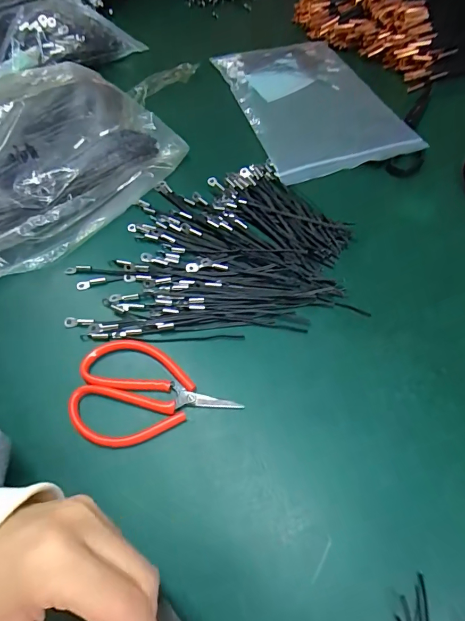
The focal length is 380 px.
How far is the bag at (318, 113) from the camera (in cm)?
43.0
